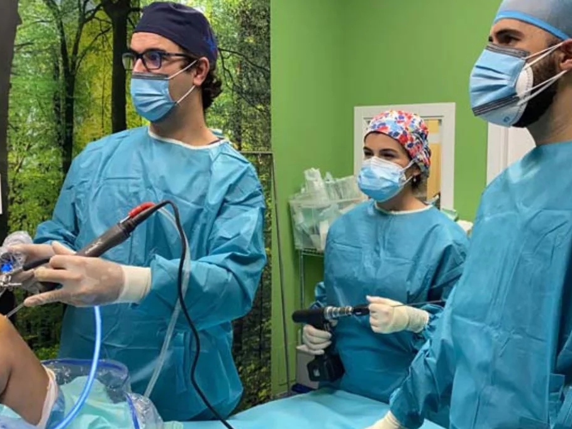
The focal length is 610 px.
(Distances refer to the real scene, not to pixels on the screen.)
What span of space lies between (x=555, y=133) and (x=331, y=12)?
2.21 meters

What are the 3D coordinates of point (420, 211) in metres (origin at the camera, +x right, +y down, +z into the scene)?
(0.46, -0.01, 2.07)

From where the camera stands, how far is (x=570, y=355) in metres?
1.02

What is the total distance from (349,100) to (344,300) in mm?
1468

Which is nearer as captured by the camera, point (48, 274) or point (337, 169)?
point (48, 274)

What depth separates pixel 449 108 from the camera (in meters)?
2.79

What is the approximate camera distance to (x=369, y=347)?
197 cm

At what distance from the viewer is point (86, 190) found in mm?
1579

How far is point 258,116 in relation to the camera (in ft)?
8.99

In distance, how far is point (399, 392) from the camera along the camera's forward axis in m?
1.41

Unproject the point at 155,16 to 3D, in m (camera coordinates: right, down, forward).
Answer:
(-0.34, -0.51, 1.56)

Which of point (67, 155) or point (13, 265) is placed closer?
point (13, 265)

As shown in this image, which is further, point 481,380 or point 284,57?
point 284,57

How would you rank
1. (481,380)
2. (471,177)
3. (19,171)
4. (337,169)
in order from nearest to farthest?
(481,380) → (19,171) → (471,177) → (337,169)

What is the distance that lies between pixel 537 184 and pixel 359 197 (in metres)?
1.87

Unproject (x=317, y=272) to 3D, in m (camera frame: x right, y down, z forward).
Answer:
(0.16, 0.30, 3.16)

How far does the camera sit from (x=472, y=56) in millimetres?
2706

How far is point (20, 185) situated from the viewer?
192 cm

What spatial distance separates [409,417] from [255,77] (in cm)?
176

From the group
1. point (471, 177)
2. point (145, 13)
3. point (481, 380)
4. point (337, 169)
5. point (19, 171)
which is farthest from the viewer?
point (337, 169)

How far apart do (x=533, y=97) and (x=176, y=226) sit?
0.81 meters

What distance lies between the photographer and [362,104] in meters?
3.18

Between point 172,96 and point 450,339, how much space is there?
2.96ft
